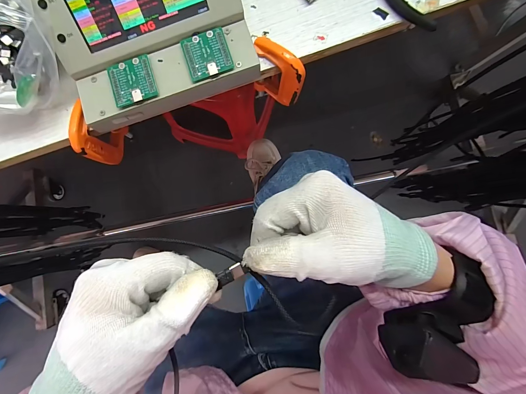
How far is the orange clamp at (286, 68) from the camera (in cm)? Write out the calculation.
Edge pixels: (255, 37), (294, 103)
Real size ≈ 8.1 cm
Apparent size = √((294 − 255)² + (103 − 37)²) = 77 px
Focal length ≈ 270 px
Distance = focal length × real size / apparent size = 270 × 8.1 / 77 = 28.4 cm
